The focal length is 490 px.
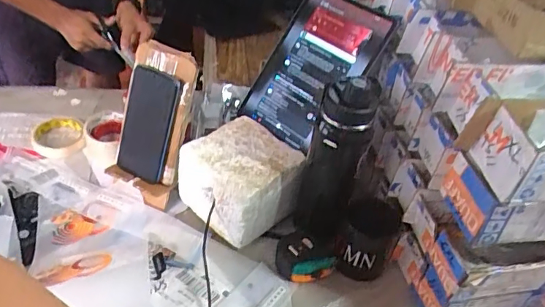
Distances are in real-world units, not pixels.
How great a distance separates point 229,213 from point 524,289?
1.333 feet

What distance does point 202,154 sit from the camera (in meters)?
0.716

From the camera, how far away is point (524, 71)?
1.920ft

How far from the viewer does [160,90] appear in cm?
76.8

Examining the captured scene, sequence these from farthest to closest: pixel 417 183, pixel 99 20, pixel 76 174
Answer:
pixel 99 20 → pixel 76 174 → pixel 417 183

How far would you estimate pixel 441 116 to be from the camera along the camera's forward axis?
63.9 centimetres

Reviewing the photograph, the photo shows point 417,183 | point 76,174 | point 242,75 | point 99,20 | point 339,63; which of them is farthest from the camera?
point 242,75

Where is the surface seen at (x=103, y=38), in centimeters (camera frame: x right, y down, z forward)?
(-40.5, -27.6, 116.9)

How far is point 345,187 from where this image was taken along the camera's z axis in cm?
73.0

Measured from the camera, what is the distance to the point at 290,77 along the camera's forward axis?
2.679 ft

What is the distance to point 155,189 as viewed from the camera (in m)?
0.775

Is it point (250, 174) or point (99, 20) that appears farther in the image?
point (99, 20)

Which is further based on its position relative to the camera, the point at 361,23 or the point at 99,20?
the point at 99,20

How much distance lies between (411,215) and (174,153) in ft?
1.208

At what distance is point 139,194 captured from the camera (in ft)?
2.587

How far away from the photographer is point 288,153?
2.494ft

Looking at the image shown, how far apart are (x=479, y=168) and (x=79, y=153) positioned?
0.660 m

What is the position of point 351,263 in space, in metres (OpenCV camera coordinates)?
(0.115, 0.161, 0.714)

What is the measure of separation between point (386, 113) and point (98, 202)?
496mm

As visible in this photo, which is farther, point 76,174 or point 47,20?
point 47,20

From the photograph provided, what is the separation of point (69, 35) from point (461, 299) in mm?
1015

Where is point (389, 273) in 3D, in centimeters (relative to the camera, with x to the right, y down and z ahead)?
(18.1, 18.6, 75.4)

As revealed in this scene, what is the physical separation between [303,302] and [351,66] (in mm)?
361
